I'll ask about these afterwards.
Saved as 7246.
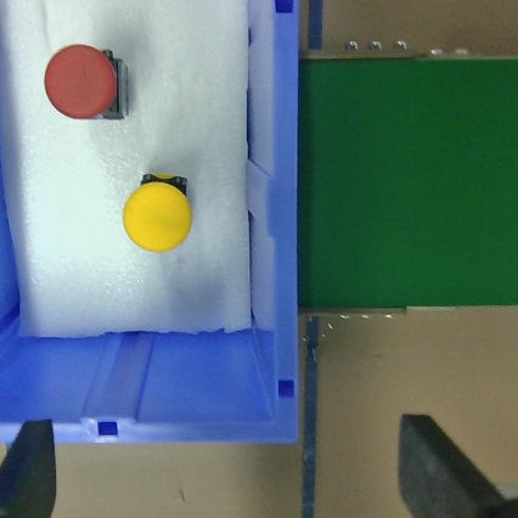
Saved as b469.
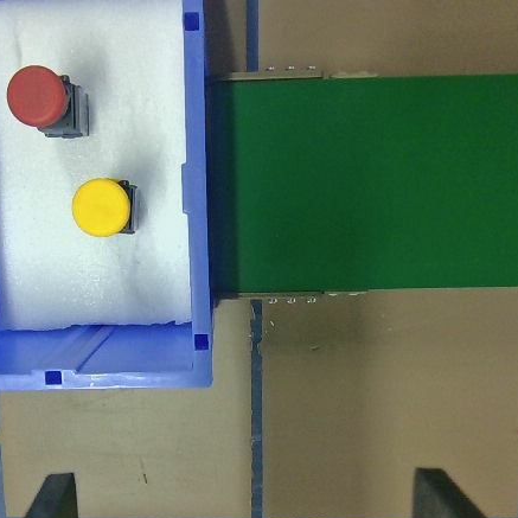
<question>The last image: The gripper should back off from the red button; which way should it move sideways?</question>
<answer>right</answer>
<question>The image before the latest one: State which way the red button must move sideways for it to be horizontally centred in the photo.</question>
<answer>right</answer>
